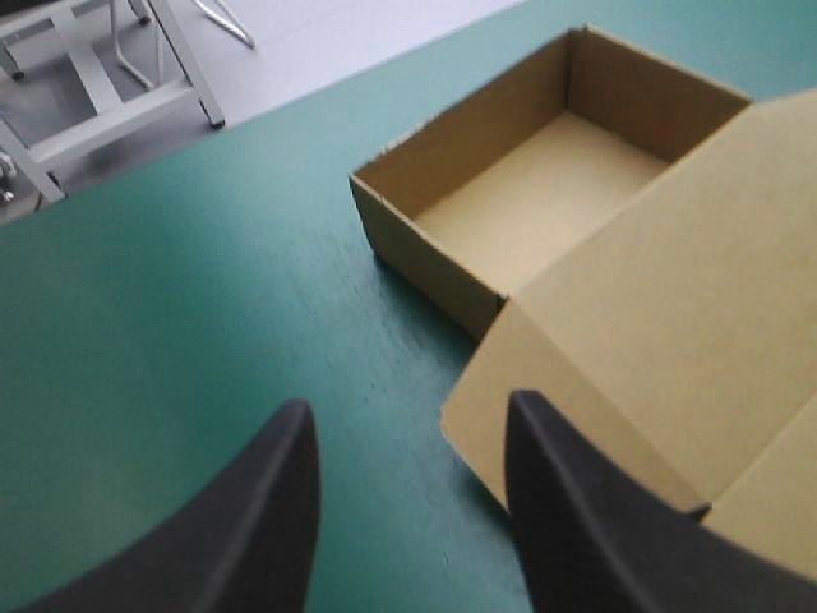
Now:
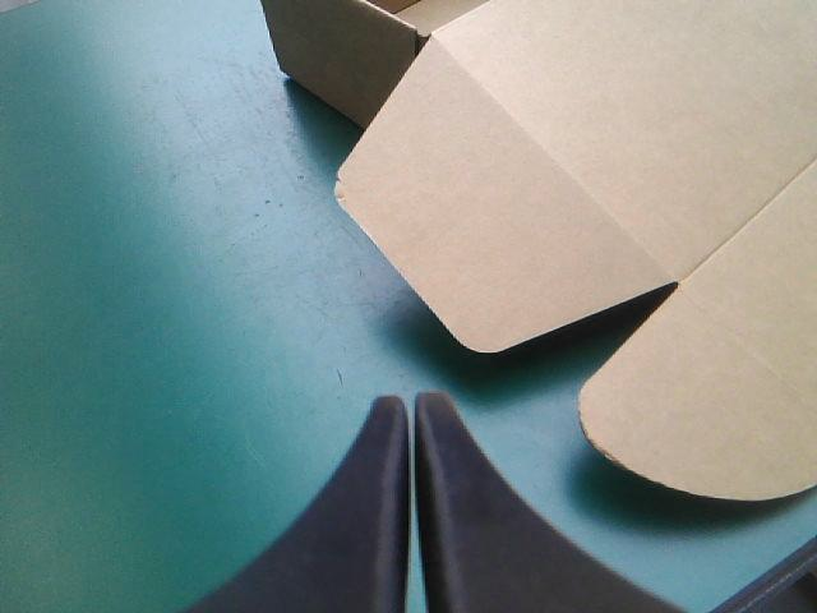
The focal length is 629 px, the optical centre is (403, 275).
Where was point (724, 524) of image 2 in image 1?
out of view
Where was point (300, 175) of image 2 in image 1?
[397, 359]
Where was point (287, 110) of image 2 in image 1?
[380, 288]
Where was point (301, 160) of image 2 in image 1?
[396, 343]
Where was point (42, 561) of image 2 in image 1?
out of view
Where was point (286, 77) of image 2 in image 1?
[374, 252]
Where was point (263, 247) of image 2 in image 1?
[374, 432]
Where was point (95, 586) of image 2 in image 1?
out of view
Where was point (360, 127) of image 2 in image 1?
[440, 308]
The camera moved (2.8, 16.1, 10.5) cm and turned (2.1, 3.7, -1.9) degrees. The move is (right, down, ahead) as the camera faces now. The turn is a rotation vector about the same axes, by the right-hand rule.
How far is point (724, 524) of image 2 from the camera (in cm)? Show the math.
Same point in image 1: out of view, so can't triangulate
Estimated depth ≈ 26.1 cm
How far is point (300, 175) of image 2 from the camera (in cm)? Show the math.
Same point in image 1: (397, 359)
Lens distortion: small
With the camera's turn undone = (397, 359) rotated by (-2.1, -3.7, 1.9) degrees = (353, 382)
Parallax in y = 382 - 175 = 207 px
Pixels from centre = 382 - 275 = 107 px
Depth = (focal length * move down - pixels from centre * move ahead) / parallax = (629 * 16.1 - 107 * 10.5) / 207 = (10126.9 - 1123.5) / 207 = 9003.4 / 207 = 43.5 cm
